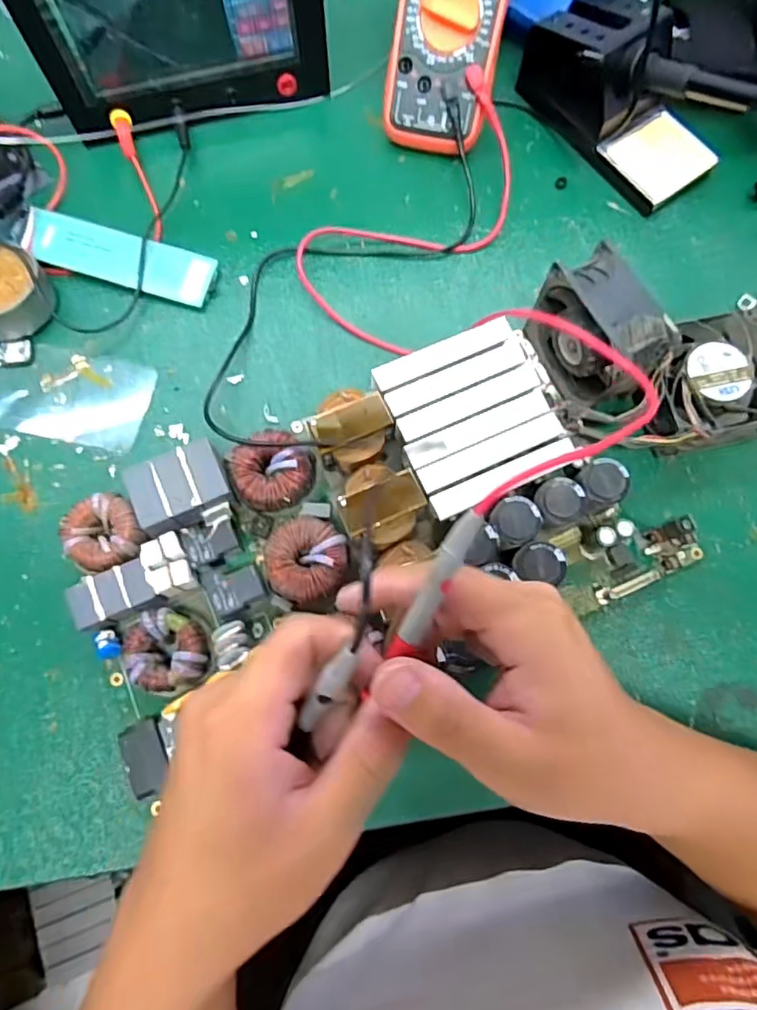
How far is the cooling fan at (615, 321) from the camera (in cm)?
37.5
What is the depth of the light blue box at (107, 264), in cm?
42.8
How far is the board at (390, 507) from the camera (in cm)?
36.2
